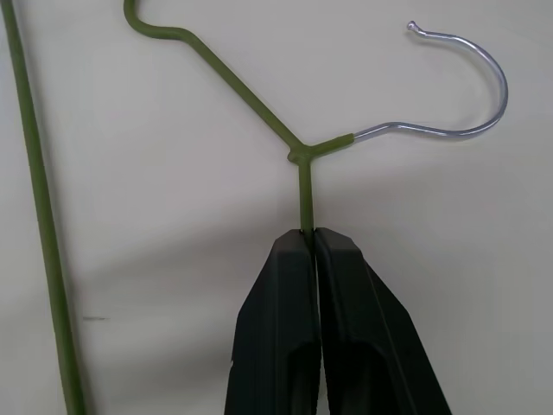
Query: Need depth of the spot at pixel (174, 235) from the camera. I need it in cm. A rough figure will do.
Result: about 11 cm
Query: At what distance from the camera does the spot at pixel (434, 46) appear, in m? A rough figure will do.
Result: about 0.13 m
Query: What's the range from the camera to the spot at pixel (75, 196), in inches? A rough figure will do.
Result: about 4 in
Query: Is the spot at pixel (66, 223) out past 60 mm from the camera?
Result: yes
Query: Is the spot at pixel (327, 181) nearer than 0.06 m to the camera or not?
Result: no
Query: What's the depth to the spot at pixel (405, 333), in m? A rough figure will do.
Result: about 0.06 m
